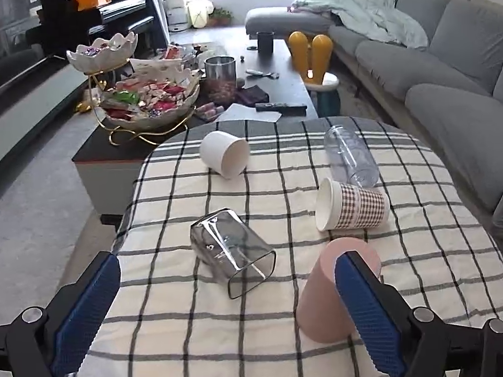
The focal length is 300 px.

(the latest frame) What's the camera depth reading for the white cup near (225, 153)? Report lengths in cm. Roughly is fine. 46
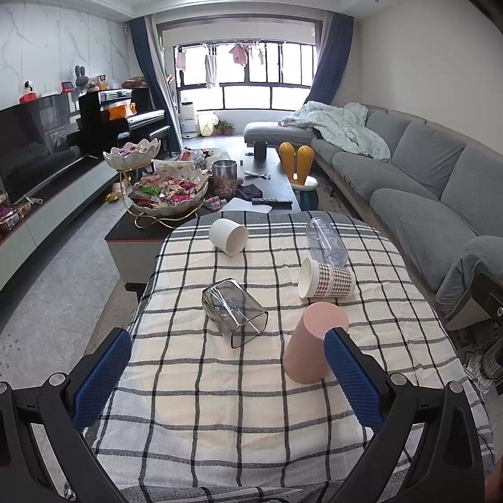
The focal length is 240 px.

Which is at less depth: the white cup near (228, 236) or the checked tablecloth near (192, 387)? checked tablecloth
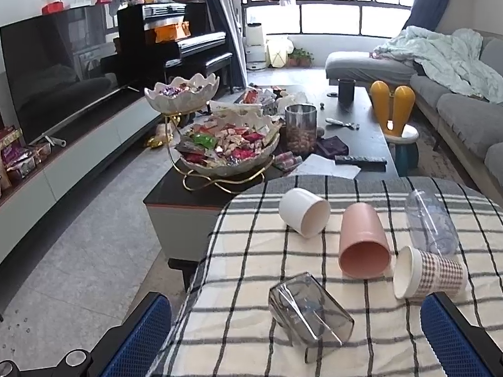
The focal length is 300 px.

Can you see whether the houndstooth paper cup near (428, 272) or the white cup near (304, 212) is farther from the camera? white cup
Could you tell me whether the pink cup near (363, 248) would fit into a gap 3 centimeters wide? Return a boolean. False
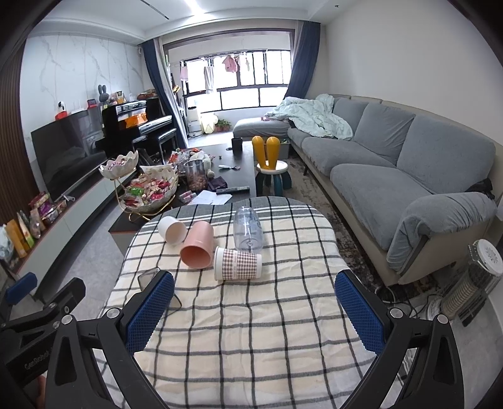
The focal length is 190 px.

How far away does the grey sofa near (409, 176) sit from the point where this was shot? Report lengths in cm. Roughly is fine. 99
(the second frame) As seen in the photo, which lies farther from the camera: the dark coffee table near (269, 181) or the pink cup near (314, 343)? dark coffee table
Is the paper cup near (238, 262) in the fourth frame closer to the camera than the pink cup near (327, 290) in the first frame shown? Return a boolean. False
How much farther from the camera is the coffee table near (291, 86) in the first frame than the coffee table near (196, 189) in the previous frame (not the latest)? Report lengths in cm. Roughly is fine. 24
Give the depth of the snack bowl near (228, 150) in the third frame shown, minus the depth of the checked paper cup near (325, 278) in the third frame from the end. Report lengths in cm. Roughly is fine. 40
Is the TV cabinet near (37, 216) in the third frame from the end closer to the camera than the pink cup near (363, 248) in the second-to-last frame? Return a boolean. False
